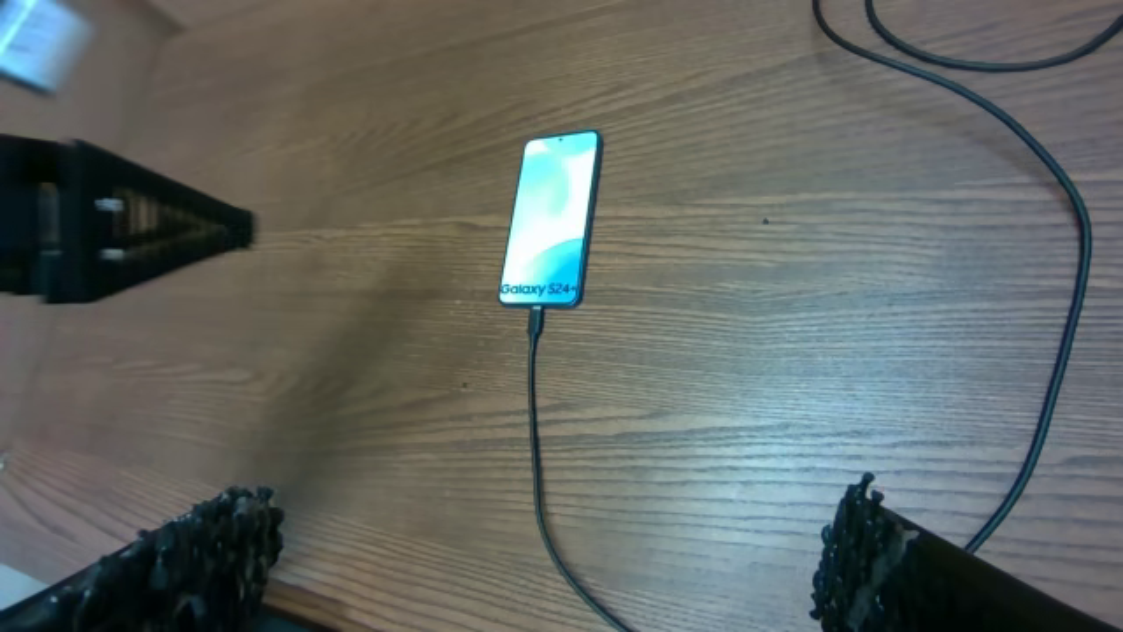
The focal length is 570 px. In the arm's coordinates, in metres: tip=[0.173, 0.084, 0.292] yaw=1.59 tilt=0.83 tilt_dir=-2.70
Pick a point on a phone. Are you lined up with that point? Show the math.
Phone: pixel (558, 174)
Spot straight below the gripper: (752, 505)
Error right in the image ≈ -0.136 m
Error up in the image ≈ 0.271 m
Image right, in the arm's axes = (cos(yaw), sin(yaw)) = (cos(1.59), sin(1.59)) = (-0.019, 1.000)
Image up, in the arm's axes = (-sin(yaw), cos(yaw)) = (-1.000, -0.019)
Move = error right · image right + error up · image up = -0.136 · (-0.019, 1.000) + 0.271 · (-1.000, -0.019) = (-0.268, -0.141) m
New position = tip + move = (0.173, 0.084) + (-0.268, -0.141) = (-0.095, -0.057) m
Distance to move = √((-0.268)² + (-0.141)²) = 0.303 m
Lined up (within 0.02 m)? 0.303 ≥ 0.02, so no
